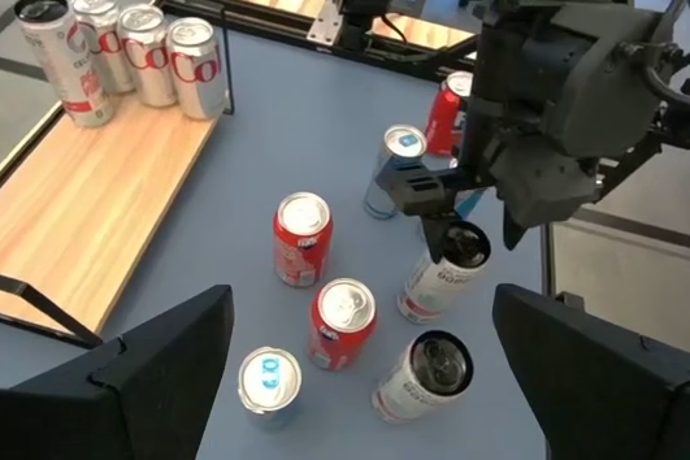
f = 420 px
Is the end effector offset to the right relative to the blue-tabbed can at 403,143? no
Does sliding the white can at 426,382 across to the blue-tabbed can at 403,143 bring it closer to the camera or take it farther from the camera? farther
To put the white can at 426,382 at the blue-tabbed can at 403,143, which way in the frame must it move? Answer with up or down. up
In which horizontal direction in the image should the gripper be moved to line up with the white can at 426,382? right
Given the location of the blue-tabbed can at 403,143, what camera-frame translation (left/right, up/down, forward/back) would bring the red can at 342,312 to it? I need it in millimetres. right by 78 mm / up by 181 mm / forward by 112 mm
